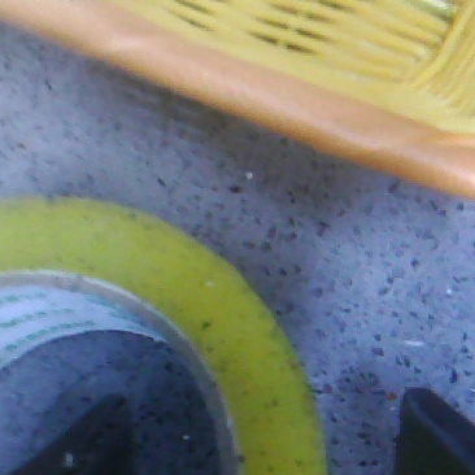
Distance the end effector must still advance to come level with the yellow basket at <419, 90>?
approximately 0.056 m
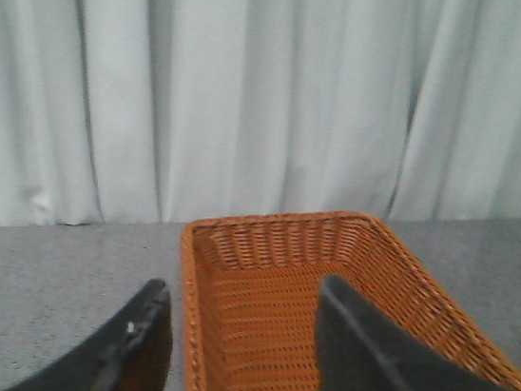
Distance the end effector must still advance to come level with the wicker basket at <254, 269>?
approximately 0.395 m
